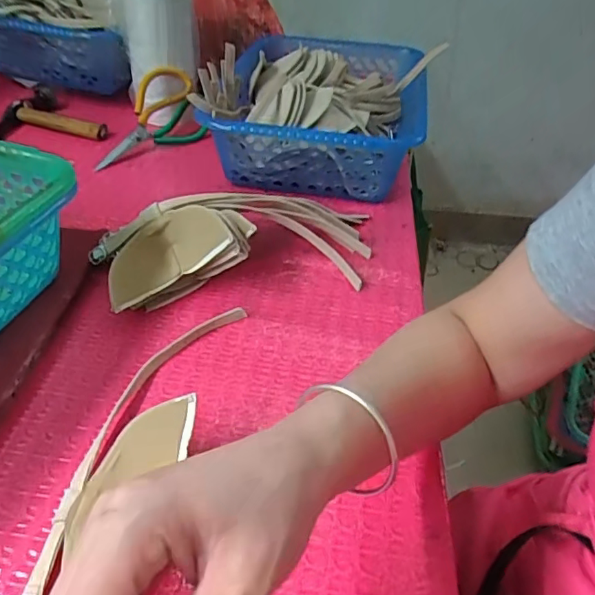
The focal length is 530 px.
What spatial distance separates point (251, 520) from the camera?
0.16 m

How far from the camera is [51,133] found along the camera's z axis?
765 mm

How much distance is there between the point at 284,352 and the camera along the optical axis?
44.6 centimetres

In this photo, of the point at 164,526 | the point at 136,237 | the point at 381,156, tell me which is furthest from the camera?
the point at 381,156

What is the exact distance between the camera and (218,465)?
0.566 ft

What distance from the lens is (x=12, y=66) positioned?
0.86 metres

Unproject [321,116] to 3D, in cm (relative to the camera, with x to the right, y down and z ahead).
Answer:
(2.7, -20.9, 60.8)

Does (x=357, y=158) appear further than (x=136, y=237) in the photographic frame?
Yes

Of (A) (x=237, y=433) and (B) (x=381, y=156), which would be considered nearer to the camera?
(A) (x=237, y=433)

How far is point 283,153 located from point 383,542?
1.397ft

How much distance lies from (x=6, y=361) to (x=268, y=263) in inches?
9.76

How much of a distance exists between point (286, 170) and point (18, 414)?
384 millimetres

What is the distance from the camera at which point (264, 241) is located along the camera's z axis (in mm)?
533

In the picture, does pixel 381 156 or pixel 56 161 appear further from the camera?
pixel 381 156

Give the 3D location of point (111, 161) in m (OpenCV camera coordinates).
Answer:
(-0.242, -0.177, 0.686)

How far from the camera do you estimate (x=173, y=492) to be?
15.8cm

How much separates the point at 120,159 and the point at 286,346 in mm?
398

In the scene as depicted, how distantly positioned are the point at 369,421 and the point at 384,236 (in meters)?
0.38

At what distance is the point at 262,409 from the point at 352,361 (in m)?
0.09

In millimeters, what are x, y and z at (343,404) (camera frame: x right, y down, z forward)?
(20, 47, 232)

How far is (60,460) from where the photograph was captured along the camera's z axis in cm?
36.4

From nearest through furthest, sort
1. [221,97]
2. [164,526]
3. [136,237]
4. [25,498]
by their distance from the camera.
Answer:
[164,526] → [25,498] → [136,237] → [221,97]

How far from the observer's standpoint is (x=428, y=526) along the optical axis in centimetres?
33.4
